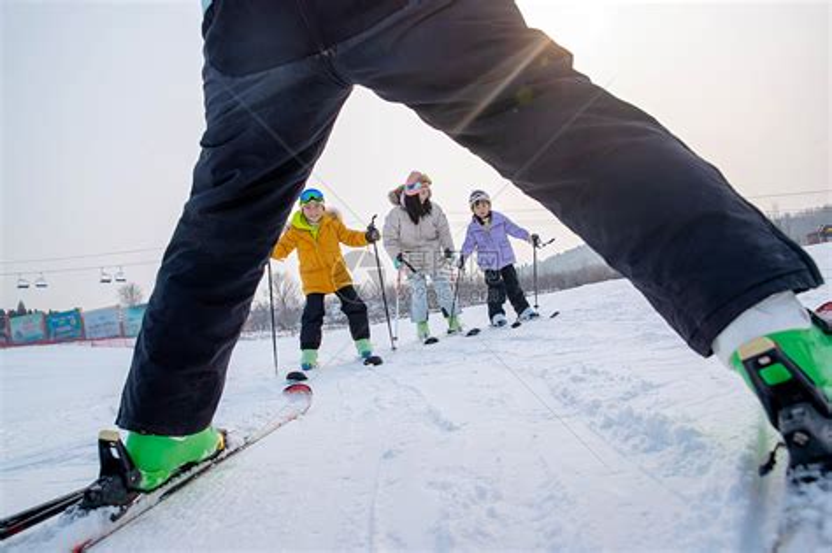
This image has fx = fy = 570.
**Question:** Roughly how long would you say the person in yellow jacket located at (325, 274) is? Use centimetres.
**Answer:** 133 cm

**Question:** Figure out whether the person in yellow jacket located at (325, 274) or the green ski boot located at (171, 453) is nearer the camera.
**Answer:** the green ski boot

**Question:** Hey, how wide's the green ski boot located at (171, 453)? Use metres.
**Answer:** 0.11 m

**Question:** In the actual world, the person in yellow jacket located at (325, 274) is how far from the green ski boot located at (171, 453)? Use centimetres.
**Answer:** 259 cm

